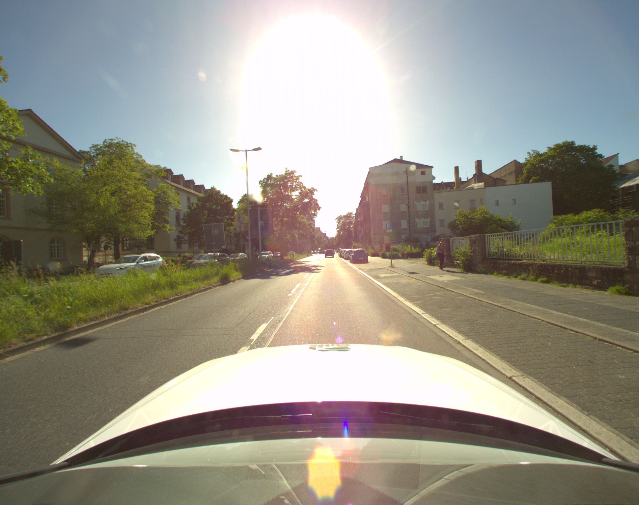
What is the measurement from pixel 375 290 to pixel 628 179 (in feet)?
252

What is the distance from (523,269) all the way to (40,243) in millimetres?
38242

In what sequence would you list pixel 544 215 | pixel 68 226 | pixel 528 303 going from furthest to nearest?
pixel 544 215, pixel 68 226, pixel 528 303

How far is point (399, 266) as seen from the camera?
18.5 metres

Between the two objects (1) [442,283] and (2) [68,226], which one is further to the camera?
(2) [68,226]

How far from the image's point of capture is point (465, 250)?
12781 mm

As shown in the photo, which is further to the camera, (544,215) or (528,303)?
(544,215)

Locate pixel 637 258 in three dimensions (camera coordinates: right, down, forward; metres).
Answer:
(7.52, 0.13, 5.74)

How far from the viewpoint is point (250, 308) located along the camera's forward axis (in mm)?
6738

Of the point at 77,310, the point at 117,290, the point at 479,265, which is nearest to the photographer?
the point at 77,310

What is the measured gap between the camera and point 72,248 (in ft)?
91.7

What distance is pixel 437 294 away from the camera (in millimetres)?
7860

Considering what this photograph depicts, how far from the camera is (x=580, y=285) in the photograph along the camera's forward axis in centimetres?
713

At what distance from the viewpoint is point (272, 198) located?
1126 inches

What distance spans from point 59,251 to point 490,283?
37.8 meters

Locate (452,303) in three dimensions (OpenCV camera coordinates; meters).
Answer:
(3.55, 1.33, 6.64)

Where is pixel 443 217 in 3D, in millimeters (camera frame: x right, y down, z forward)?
(26515, -7394, 52883)

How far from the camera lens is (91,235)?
26.1 metres

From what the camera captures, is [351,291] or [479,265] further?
[479,265]

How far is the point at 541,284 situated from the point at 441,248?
634 centimetres

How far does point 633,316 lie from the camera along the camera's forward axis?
431 centimetres

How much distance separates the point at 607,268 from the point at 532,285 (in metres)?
1.76

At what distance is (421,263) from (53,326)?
1989 cm
